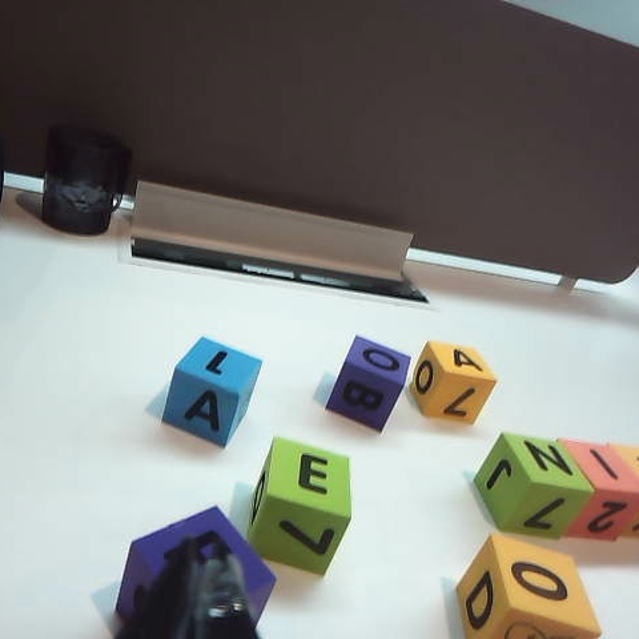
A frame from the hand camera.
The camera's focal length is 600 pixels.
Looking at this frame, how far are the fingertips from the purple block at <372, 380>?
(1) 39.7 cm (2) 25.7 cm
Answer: (1)
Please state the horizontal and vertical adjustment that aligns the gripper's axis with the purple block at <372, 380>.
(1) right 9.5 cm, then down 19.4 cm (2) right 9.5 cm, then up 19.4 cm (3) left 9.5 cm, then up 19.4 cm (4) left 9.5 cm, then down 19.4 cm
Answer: (1)
